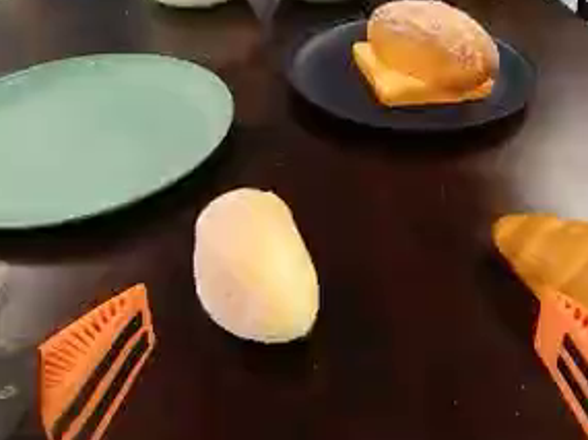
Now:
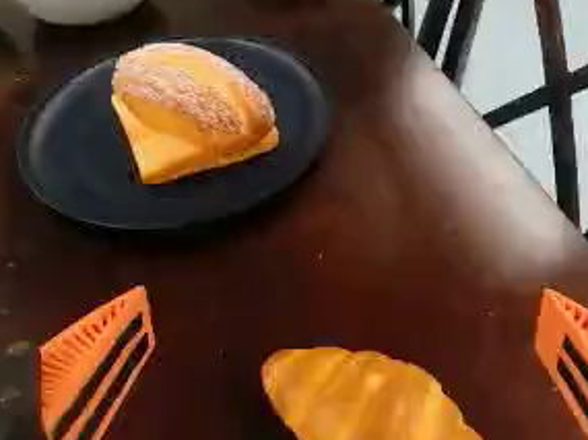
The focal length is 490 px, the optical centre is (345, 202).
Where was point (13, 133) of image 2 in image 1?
[277, 60]
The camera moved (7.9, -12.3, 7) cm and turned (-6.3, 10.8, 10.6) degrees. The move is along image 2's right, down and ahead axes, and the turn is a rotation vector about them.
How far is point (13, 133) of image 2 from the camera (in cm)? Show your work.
In image 1: (277, 60)
Lens distortion: small
Corrected for the turn = (277, 60) rotated by (6.3, -10.8, -10.6) degrees = (142, 16)
Shift in x = 142 - 13 = 129 px
Pixels from centre = 142 - 345 = -203 px
Depth = (focal length * move right - pixels from centre * move ahead) / shift = (490 * 7.9 - (-203) * 7) / 129 = (3871 - (-1421)) / 129 = 5292 / 129 = 41.0 cm
